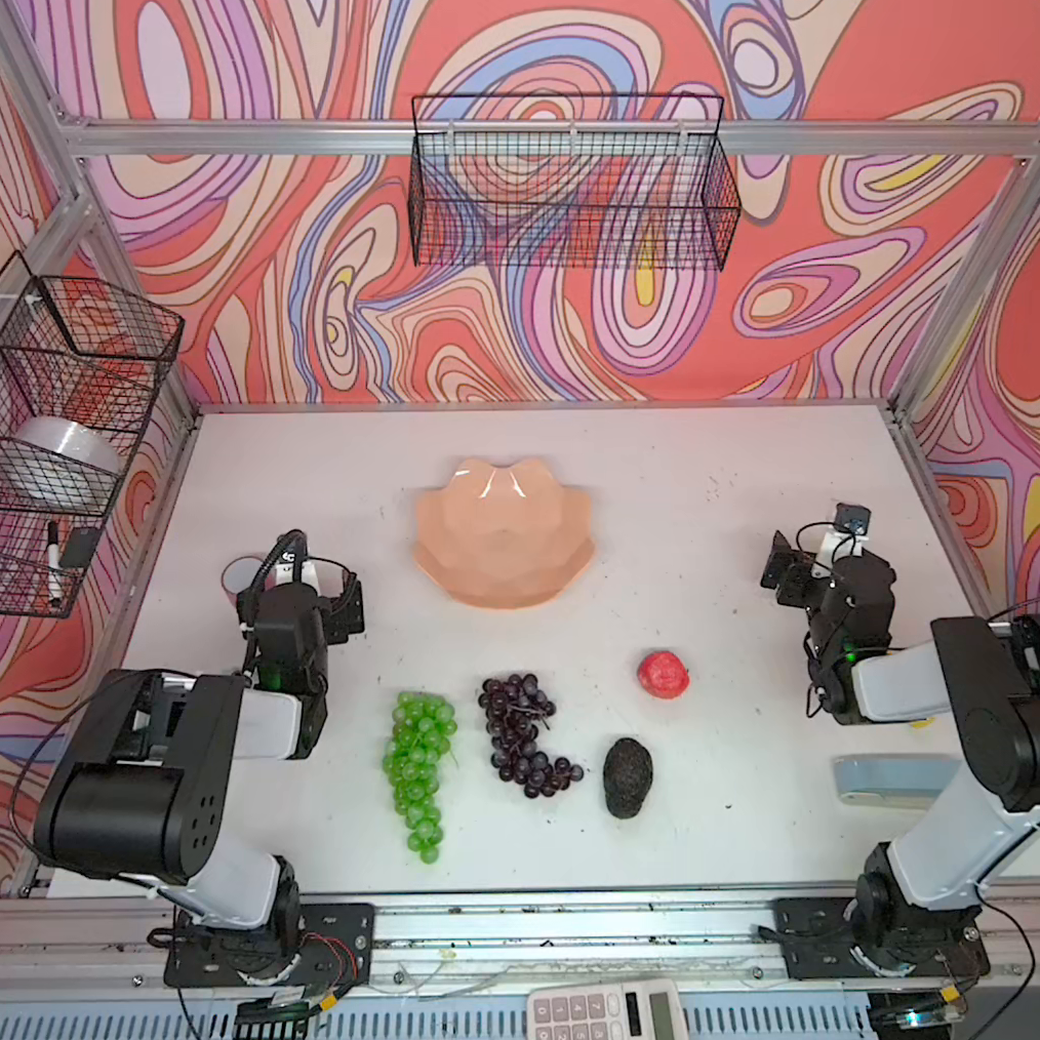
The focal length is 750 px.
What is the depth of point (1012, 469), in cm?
101.6
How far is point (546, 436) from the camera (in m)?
1.258
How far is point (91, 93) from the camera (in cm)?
88.3
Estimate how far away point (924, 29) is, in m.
0.862
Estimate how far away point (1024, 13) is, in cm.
84.3
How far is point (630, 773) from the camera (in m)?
0.812
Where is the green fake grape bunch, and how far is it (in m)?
(423, 722), 0.848 m
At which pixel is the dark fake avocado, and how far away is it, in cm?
(628, 766), 81.6 cm
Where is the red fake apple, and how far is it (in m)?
(664, 675), 0.892 m
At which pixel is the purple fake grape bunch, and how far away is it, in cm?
(515, 709), 86.2 cm
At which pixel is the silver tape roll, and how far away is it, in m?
(57, 445), 0.746 m
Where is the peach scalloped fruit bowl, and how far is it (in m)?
(490, 532), 1.076 m
